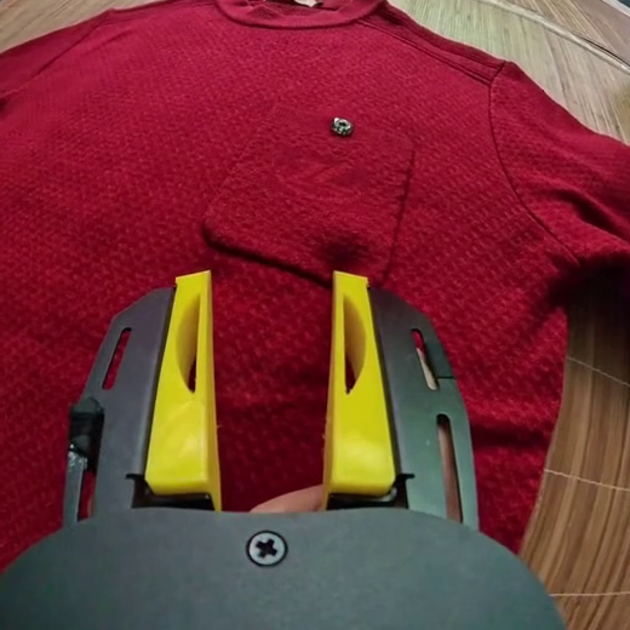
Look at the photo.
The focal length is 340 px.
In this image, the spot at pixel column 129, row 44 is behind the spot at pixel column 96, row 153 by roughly 0.052 m.
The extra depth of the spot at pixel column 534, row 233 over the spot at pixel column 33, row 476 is 0.055 m.
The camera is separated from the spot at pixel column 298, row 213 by 0.199 m.
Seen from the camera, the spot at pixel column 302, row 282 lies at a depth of 0.186 m.
